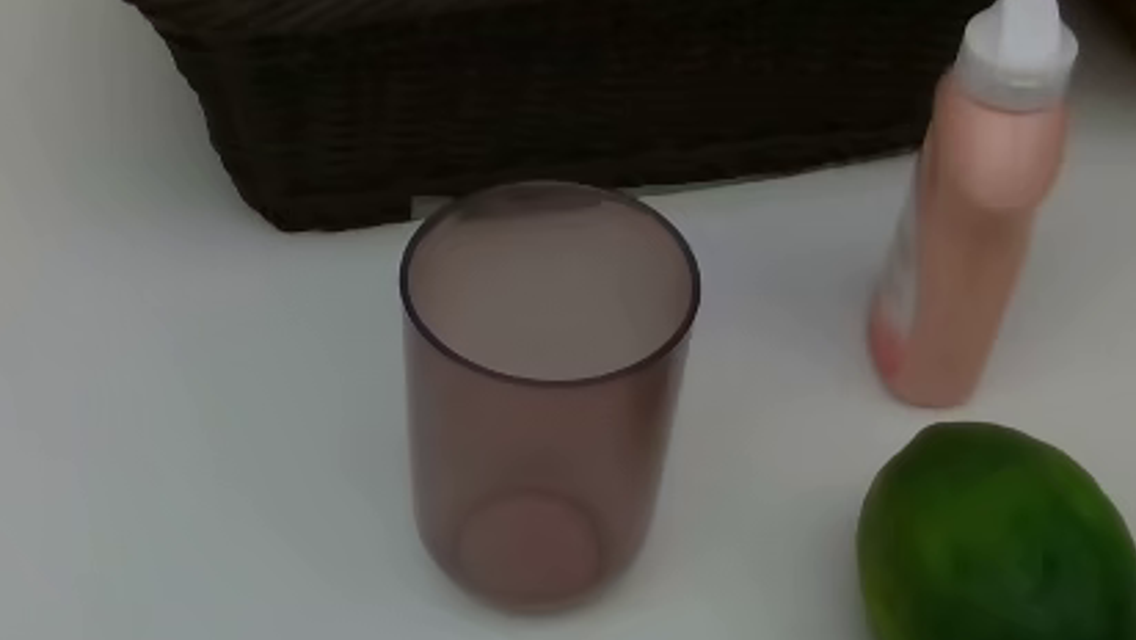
the translucent mauve cup physical width: 7 cm
the translucent mauve cup max extent: 12 cm
range the green lime near (1005, 591) to the pink bottle near (974, 200): 11 cm
the pink bottle camera depth: 45 cm
proximity winner the dark brown basket vs the translucent mauve cup: The translucent mauve cup
